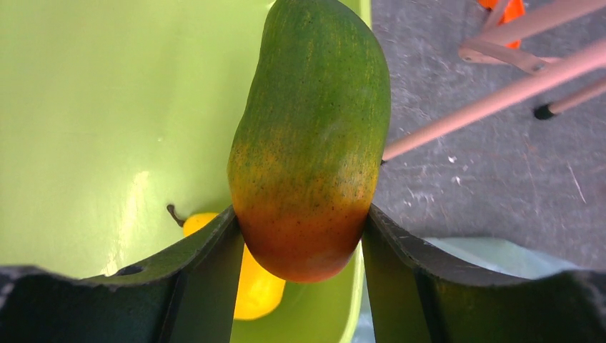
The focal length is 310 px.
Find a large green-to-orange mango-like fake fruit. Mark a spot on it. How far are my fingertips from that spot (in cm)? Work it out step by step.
Where the fingertips would meet: at (303, 211), depth ≈ 14.9 cm
Large green-to-orange mango-like fake fruit: at (304, 166), depth ≈ 10.9 cm
Forward = object depth − fingertip depth = 10.9 − 14.9 = -4.0 cm
Right of the fingertips ≈ 0.1 cm
Down from the fingertips ≈ -2.1 cm
Distance = √(forward² + right² + down²) = √((-4.0)² + 0.1² + (-2.1)²) = 4.5 cm
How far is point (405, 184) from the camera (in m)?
0.326
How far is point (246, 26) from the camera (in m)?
0.262
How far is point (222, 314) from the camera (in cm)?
10.1
